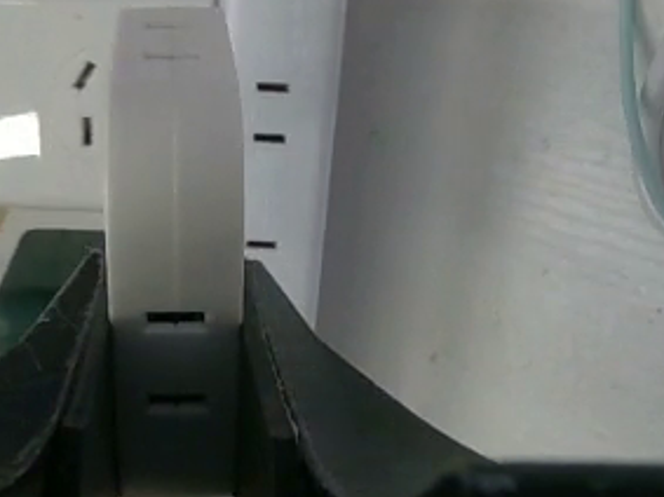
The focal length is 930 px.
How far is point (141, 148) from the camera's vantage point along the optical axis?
4.40 inches

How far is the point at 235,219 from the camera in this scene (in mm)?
115

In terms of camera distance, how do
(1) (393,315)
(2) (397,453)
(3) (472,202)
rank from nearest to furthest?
(2) (397,453) → (3) (472,202) → (1) (393,315)

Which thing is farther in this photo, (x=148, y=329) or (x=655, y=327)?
(x=655, y=327)

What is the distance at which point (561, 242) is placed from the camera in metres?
0.257

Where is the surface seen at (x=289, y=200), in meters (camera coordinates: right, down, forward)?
(-0.011, -0.012, 0.231)

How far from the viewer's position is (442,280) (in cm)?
28.6

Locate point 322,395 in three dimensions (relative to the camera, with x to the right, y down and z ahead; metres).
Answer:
(-0.001, 0.014, 0.092)

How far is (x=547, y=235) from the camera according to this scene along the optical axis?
259mm

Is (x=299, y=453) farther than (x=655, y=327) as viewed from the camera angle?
No

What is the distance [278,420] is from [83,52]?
148 mm

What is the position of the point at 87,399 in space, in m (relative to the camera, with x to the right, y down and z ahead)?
(-0.026, 0.016, 0.098)

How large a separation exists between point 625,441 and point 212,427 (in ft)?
0.549

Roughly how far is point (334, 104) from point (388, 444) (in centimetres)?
15.4

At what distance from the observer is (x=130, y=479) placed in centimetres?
12.5

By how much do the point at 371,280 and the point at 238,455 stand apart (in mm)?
182

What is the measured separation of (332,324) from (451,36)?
4.30 inches

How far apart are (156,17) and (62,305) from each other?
47mm

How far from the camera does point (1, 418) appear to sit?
0.081 m

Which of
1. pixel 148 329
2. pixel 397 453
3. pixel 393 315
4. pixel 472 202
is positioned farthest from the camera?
pixel 393 315

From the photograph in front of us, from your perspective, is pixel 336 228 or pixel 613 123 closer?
pixel 613 123

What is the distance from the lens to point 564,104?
24.6 cm

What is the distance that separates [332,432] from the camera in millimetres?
82
